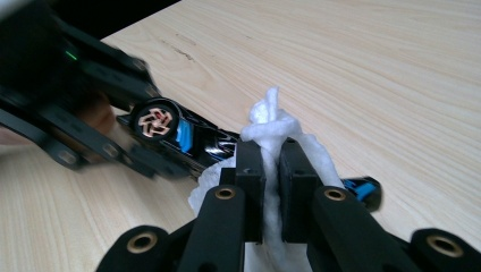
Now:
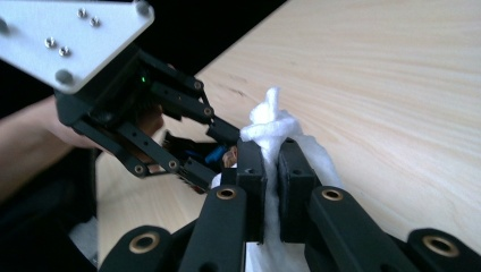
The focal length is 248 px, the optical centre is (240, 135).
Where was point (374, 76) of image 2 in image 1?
[326, 70]
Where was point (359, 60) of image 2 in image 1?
[313, 51]
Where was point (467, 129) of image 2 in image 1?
[395, 133]
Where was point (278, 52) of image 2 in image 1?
[233, 21]
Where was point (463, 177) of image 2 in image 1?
[389, 173]
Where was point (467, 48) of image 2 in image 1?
[401, 63]
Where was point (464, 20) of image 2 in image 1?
[400, 38]
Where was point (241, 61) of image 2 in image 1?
[189, 20]
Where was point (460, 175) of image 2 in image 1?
[386, 171]
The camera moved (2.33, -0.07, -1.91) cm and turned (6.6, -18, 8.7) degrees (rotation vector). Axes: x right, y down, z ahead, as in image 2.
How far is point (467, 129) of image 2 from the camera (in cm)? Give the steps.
In image 1: (395, 133)
Lens distortion: small
Without the rotation = (395, 133) rotated by (-6.6, 18, -8.7) degrees = (535, 128)
Disparity in x = 535 - 467 = 68 px
Pixels from centre = 535 - 240 = 295 px
Depth = (focal length · move right - pixels from centre · move ahead) / disparity = (248 · 2.33 - 295 · (-1.91)) / 68 = (577.84 - (-563.45)) / 68 = 1141.29 / 68 = 16.8 cm
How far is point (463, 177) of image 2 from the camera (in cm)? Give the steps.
In image 1: (389, 173)
Lens distortion: small
Without the rotation = (389, 173) rotated by (-6.6, 18, -8.7) degrees = (540, 181)
Disparity in x = 540 - 463 = 77 px
Pixels from centre = 540 - 240 = 300 px
Depth = (focal length · move right - pixels from centre · move ahead) / disparity = (248 · 2.33 - 300 · (-1.91)) / 77 = (577.84 - (-573)) / 77 = 1150.84 / 77 = 14.9 cm
